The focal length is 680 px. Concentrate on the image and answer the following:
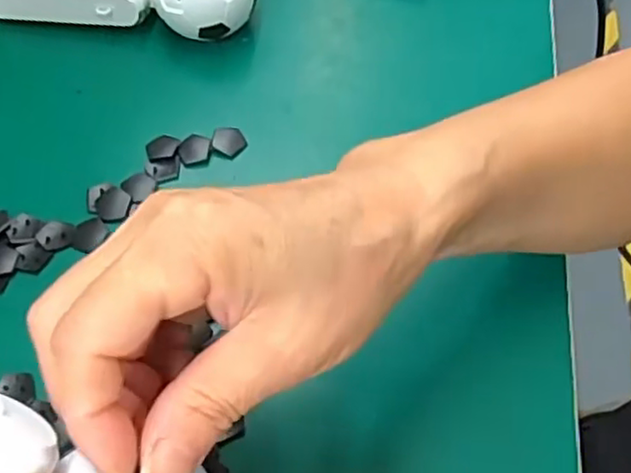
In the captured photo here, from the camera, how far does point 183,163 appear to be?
36.2 cm

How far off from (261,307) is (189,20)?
0.26m

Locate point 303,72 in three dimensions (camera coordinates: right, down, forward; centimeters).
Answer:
(-0.8, -9.8, 40.5)

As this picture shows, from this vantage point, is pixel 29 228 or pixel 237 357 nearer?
pixel 237 357

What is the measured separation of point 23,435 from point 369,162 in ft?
0.43

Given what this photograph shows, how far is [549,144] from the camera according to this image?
24.4 cm

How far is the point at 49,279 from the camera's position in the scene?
0.33 m

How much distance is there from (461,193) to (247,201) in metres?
0.07

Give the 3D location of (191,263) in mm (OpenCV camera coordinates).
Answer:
(-31, 7, 168)

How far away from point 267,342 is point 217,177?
0.19m

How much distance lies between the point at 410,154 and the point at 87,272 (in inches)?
4.33

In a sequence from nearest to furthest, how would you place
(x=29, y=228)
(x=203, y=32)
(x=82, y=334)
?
(x=82, y=334) < (x=29, y=228) < (x=203, y=32)

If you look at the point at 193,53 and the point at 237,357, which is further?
the point at 193,53

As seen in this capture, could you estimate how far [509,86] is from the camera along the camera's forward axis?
41.8 centimetres

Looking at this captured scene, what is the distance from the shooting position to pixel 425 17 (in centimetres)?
43.0

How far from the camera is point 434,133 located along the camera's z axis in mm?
246

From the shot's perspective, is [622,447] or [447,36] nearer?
[622,447]

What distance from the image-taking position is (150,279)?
0.17 m

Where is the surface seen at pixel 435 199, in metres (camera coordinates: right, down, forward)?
(0.036, -0.011, 0.211)

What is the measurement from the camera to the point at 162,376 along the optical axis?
0.687 ft

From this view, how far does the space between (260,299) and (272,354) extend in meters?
0.02

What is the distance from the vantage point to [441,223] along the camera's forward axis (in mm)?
211

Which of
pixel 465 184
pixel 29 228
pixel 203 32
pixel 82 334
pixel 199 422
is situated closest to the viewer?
pixel 82 334
